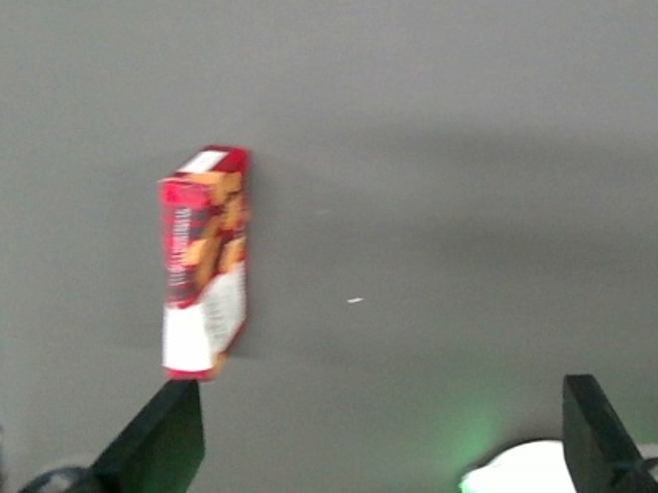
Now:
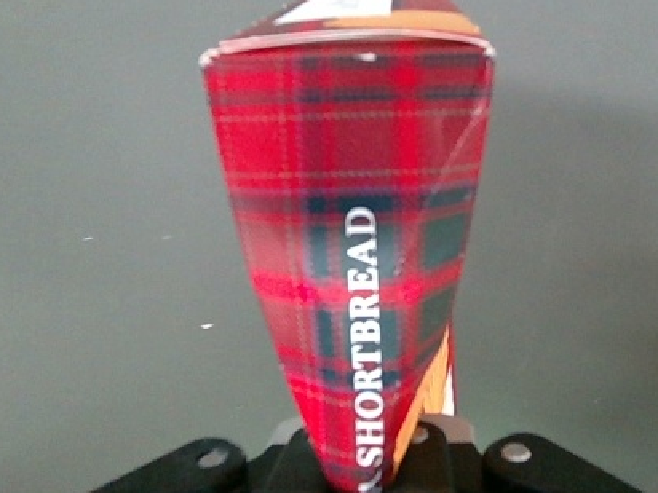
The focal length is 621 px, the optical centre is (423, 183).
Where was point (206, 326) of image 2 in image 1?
[352, 301]
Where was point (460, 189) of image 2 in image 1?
moved
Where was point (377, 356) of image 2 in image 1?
moved
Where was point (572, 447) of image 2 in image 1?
out of view
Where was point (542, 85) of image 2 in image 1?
out of view
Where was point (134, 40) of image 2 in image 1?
[302, 18]
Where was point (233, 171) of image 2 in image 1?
moved
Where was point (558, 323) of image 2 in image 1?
out of view
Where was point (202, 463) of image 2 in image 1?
on the gripper
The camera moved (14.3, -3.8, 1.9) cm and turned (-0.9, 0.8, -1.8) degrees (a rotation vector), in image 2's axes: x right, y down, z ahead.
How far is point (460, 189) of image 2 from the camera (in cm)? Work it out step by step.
In image 1: it moved, so can't triangulate
Estimated depth ≈ 8.5 cm
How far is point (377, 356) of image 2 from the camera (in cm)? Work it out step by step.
In image 1: it moved, so can't triangulate
Estimated depth ≈ 8.8 cm
